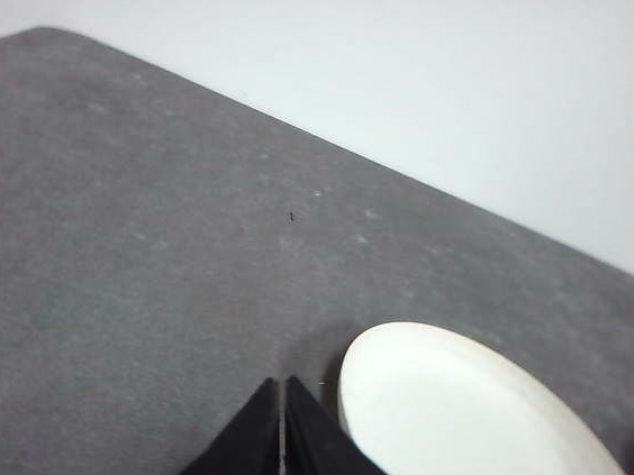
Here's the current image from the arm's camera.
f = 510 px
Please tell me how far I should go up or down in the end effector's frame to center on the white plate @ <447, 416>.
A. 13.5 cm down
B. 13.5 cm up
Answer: A
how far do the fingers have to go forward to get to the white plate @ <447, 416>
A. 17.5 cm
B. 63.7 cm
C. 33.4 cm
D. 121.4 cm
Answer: A
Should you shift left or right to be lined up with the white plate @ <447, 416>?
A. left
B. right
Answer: B
